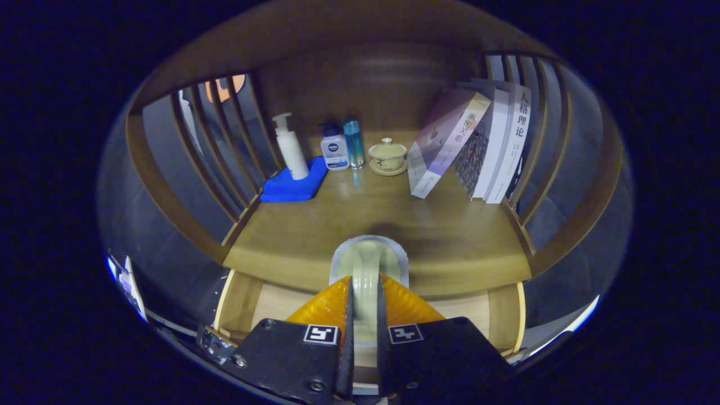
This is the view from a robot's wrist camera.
- est. distance the drawer @ (270, 301) to the spot at pixel (375, 144): 48.5 centimeters
- distance between the countertop @ (315, 225) and the spot at pixel (265, 105): 36.3 centimeters
- the drawer @ (270, 301) camera depth: 29.9 centimeters
- greater camera distance (the spot at pixel (295, 113), the countertop @ (315, 225)): The spot at pixel (295, 113)
- farther one between the spot at pixel (466, 244) and the spot at pixel (265, 105): The spot at pixel (265, 105)
- the spot at pixel (393, 305) z-depth: 9.1 centimeters
